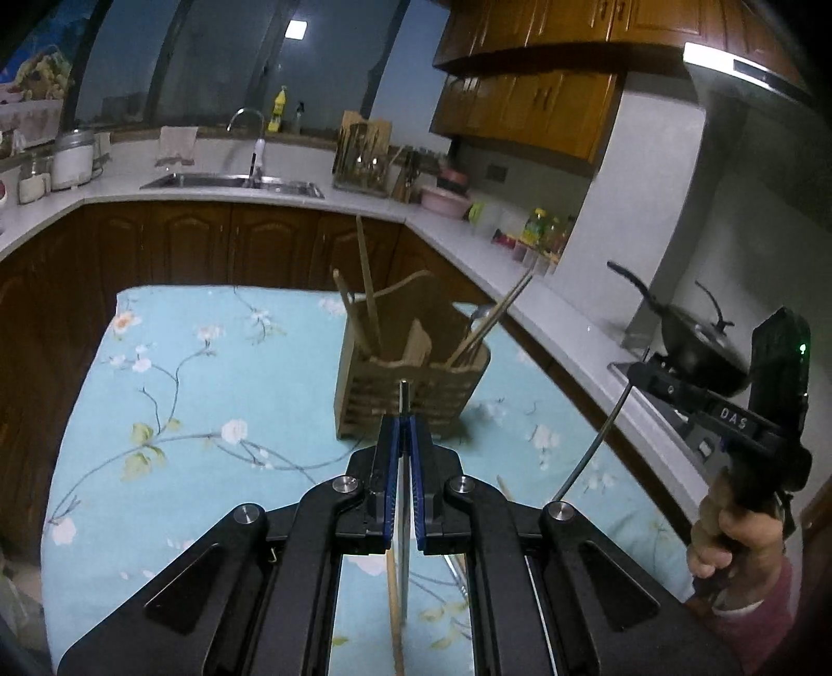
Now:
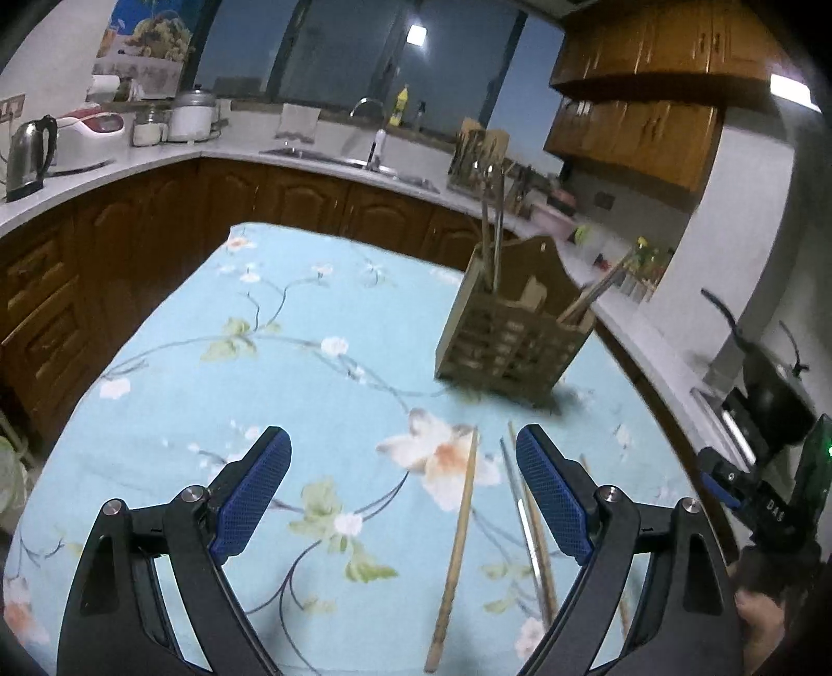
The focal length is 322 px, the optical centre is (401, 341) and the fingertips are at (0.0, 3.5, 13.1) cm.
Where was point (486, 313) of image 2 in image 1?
[370, 379]
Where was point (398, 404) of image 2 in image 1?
[306, 480]
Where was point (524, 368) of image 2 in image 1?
[423, 413]
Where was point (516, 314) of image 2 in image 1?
[402, 372]
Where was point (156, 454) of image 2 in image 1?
[122, 588]
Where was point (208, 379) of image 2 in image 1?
[134, 501]
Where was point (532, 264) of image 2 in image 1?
[414, 307]
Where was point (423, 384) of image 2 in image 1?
[327, 450]
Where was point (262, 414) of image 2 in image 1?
[190, 525]
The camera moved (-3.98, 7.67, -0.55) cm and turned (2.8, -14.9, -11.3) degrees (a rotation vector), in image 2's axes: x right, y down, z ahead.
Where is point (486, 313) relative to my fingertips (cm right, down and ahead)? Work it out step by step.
Match in image 1: (370, 379)
Lens distortion: small
Without the rotation = (370, 379) rotated by (-2.8, 14.9, 11.3) degrees = (445, 397)
Disparity in y = 397 − 313 = 84 px
Pixels from centre = 397 − 341 = 56 px
Depth = (focal length × move down − pixels from centre × move ahead) ÷ disparity = (322 × 7.67 − 56 × (-0.55)) ÷ 84 = (2469.74 − (-30.8)) ÷ 84 = 2500.54 ÷ 84 = 29.8 cm
Right of the camera ≈ 8.1 cm
Down from the camera ≈ -2.6 cm
From the fingertips = (right, down, depth) − fingertips = (8.1, -2.6, 29.8) − (0.0, 3.5, 13.1) = (8.1, -6.1, 16.7) cm
Would the fingertips close on that exact spot? no
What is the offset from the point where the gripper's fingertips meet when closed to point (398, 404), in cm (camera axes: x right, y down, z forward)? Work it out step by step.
Match in image 1: (306, 480)
Lens distortion: too large to triangulate
Estimated depth ≈ 29.6 cm
Right of the camera = (x − centre x) × depth ÷ focal length = (398 − 401) × 29.6 ÷ 322 = -0.3 cm
Down from the camera = (y − centre y) × depth ÷ focal length = (404 − 341) × 29.6 ÷ 322 = 5.8 cm
From the fingertips = (right, down, depth) − fingertips = (-0.3, 5.8, 29.6) − (0.0, 3.5, 13.1) = (-0.3, 2.3, 16.5) cm
Would the fingertips close on that exact spot? no
